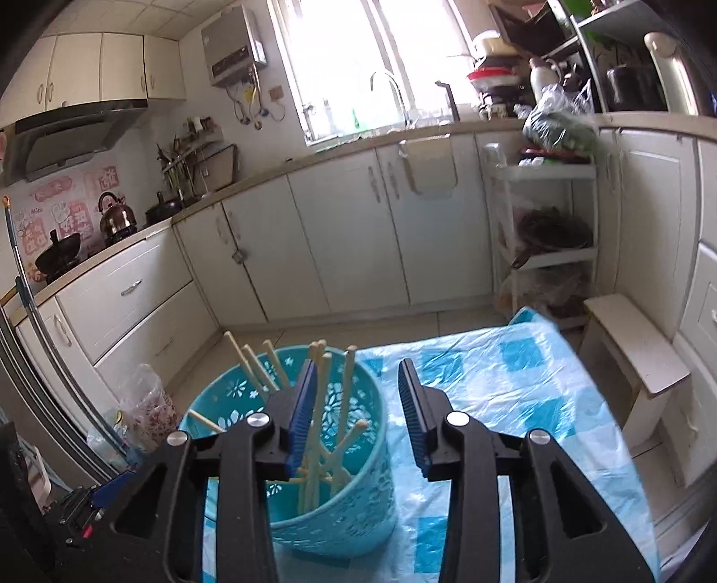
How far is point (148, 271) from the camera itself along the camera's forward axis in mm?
1038

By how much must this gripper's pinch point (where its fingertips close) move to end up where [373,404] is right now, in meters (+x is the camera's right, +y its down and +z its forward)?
(0.007, 0.020, 0.014)

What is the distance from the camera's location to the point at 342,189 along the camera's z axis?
1.00 metres

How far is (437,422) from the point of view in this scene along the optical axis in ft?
0.26

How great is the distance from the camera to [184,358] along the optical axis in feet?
3.95

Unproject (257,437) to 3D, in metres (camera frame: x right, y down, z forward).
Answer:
(-0.030, 0.040, 0.070)

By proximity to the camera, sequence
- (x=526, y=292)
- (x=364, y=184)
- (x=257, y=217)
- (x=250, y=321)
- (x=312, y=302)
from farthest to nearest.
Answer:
(x=250, y=321)
(x=312, y=302)
(x=257, y=217)
(x=364, y=184)
(x=526, y=292)

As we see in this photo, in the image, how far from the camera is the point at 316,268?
3.914 feet

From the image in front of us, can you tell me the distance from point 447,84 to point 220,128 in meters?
1.41

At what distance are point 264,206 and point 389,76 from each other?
0.97 metres

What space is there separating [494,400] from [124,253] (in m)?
1.40

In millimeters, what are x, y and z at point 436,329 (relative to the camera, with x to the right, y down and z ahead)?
(325, 122, 1112)

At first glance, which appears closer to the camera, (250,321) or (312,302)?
(312,302)

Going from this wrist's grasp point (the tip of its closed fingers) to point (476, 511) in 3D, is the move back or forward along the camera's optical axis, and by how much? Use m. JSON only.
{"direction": "back", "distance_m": 0.086}

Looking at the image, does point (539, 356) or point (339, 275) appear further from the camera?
point (339, 275)

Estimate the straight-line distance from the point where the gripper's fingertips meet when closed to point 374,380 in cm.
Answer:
1.6

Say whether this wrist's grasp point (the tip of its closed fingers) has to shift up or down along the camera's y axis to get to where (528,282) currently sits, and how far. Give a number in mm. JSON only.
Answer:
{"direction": "up", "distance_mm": 95}

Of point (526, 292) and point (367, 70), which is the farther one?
point (367, 70)

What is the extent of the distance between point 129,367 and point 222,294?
2.130 feet

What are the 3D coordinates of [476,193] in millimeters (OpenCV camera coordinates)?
(438, -398, 904)

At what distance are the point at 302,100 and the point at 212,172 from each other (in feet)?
2.38

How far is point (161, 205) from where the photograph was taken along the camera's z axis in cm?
122.0

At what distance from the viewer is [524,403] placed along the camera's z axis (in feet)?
0.83

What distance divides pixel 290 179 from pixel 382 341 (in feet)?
2.53

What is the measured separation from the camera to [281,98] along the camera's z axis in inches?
50.31

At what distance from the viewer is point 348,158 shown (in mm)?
937

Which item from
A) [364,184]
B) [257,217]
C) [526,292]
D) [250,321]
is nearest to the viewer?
[526,292]
